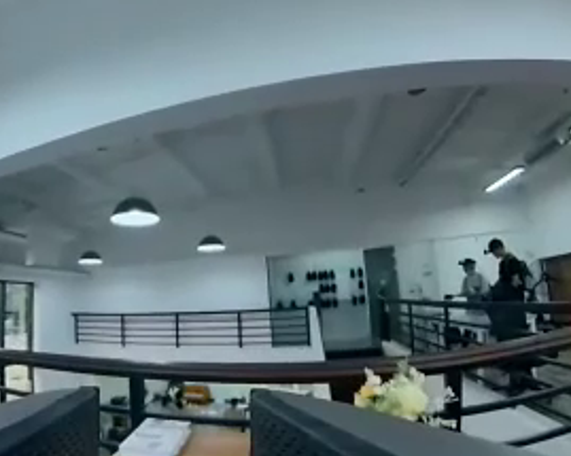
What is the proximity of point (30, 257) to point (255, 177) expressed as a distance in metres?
4.603

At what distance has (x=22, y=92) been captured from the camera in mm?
1549

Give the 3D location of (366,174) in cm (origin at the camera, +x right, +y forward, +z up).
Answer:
(166.7, 680.8, 107.0)

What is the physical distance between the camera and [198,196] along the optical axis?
21.130 feet

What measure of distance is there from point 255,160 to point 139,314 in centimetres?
465.3

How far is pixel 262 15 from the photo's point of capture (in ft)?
5.002

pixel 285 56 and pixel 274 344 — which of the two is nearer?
pixel 285 56

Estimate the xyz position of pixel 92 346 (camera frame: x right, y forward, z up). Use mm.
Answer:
(-4771, 6922, -3140)

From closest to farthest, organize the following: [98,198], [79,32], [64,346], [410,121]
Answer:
[79,32] < [410,121] < [98,198] < [64,346]

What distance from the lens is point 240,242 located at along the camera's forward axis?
7175 mm

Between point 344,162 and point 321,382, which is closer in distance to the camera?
point 321,382

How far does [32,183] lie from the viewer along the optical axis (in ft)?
14.572

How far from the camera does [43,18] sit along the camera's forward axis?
1.692 m

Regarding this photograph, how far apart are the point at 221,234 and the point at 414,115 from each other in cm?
451.1

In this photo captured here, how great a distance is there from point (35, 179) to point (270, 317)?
18.559 feet

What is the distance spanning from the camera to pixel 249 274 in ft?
23.777

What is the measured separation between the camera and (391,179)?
713.6cm

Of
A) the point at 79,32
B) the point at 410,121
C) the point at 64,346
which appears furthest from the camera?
the point at 64,346

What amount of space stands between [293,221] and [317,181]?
1.028 metres

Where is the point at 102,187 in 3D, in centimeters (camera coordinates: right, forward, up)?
(-325.8, 516.6, 76.2)

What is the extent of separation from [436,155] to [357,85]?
16.098 feet

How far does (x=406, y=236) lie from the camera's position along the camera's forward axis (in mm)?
7186

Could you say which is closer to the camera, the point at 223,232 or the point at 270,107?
the point at 270,107
